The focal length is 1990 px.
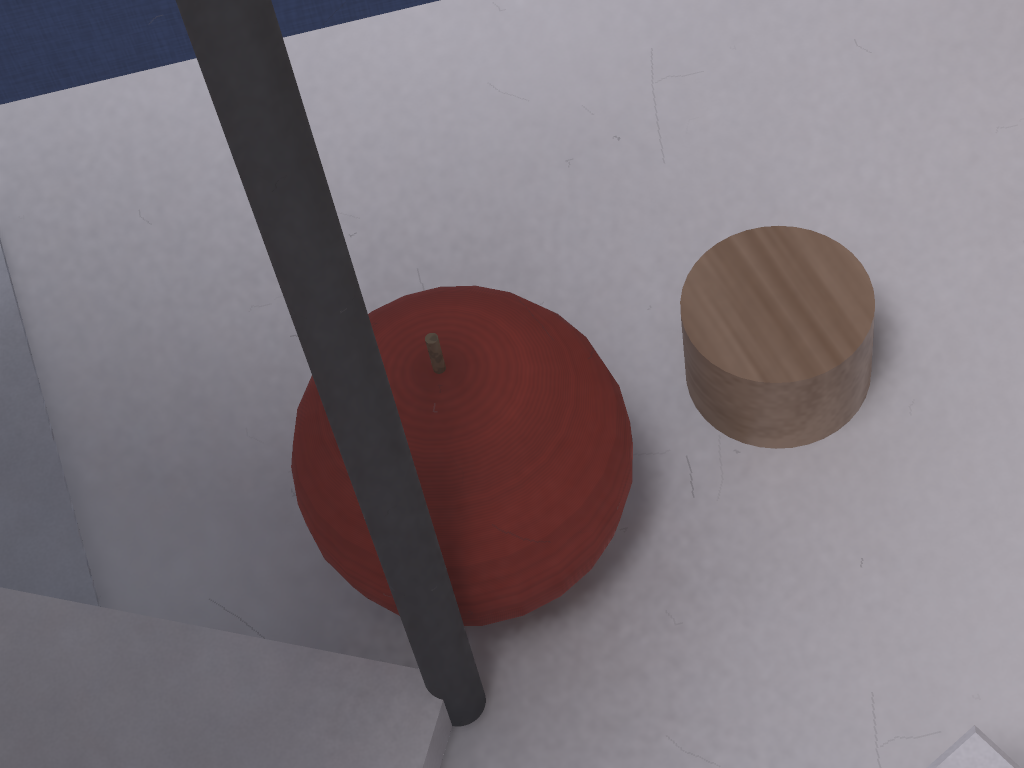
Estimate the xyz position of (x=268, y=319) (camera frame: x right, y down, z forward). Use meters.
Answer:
(-0.058, -0.015, 0.472)

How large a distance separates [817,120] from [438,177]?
3.69 inches

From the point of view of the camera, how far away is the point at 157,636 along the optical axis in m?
0.411

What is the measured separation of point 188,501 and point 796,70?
18.4cm

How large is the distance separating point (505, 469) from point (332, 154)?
0.496 ft

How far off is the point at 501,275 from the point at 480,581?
11.0 cm

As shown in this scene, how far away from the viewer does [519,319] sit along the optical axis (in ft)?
1.279

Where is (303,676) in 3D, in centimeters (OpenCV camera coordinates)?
(-4.2, 5.9, 40.2)

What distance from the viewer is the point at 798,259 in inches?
16.95

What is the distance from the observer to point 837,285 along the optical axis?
42.5 centimetres

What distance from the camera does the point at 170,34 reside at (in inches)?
37.08

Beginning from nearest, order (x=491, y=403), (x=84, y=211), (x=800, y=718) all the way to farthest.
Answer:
(x=491, y=403) < (x=800, y=718) < (x=84, y=211)

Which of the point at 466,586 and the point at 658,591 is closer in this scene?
the point at 466,586

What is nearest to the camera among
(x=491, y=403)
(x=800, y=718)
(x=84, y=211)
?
(x=491, y=403)

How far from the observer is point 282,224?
0.268m

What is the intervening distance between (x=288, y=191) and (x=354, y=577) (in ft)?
0.474

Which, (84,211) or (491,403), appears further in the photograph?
(84,211)

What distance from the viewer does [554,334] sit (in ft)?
1.282

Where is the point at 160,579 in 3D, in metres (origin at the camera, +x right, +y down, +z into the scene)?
(-0.077, 0.043, 0.436)

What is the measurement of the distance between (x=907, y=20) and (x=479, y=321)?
0.570 ft

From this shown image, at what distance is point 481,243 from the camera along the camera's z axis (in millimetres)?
477

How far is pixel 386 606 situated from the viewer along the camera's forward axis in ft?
1.303
